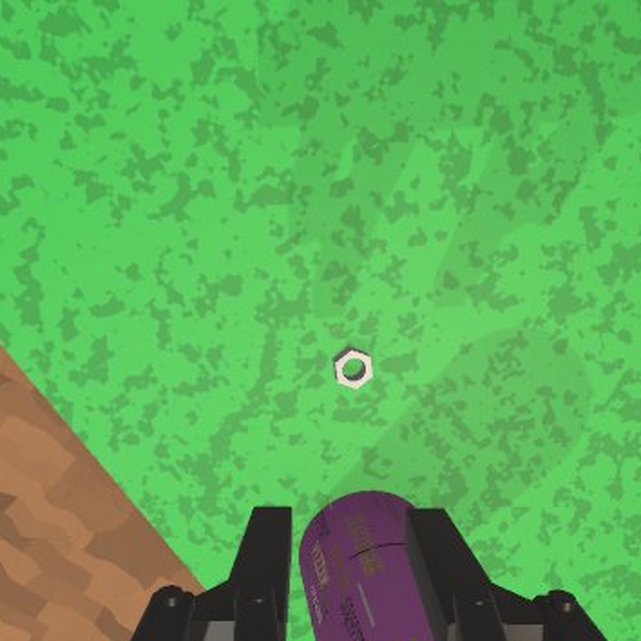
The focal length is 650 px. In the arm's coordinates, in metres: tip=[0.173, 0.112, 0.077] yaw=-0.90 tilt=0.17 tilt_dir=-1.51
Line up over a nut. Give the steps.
Nut: at (359, 375)
Where the gripper would land: (303, 409)
Gap right in the image ~ 0.021 m
Gap up in the image ~ 0.013 m
Image right, in the arm's axes = (cos(yaw), sin(yaw)) = (cos(-0.90), sin(-0.90)) = (0.622, -0.783)
Image up, in the arm's axes = (-sin(yaw), cos(yaw)) = (0.783, 0.622)
Move = gap right * image right + gap up * image up = 0.021 * (0.622, -0.783) + 0.013 * (0.783, 0.622) = (0.023, -0.008) m
New position = tip + move = (0.173, 0.112) + (0.023, -0.008) = (0.196, 0.104) m
Length of the move = sqrt(0.023**2 + (-0.008)**2) = 0.024 m
Already lined up (within 0.02 m)? 0.024 >= 0.02, so no
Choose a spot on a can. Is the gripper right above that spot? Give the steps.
Can: at (368, 600)
Where the gripper would land: (303, 409)
Gap right in the image ~ 0.011 m
Gap up in the image ~ -0.037 m
Image right, in the arm's axes = (cos(yaw), sin(yaw)) = (cos(-0.90), sin(-0.90)) = (0.622, -0.783)
Image up, in the arm's axes = (-sin(yaw), cos(yaw)) = (0.783, 0.622)
Move = gap right * image right + gap up * image up = 0.011 * (0.622, -0.783) + (-0.037) * (0.783, 0.622) = (-0.022, -0.032) m
New position = tip + move = (0.173, 0.112) + (-0.022, -0.032) = (0.151, 0.080) m
Length of the move = sqrt((-0.022)**2 + (-0.032)**2) = 0.039 m
Lined up (within 0.02 m)? 0.039 >= 0.02, so no
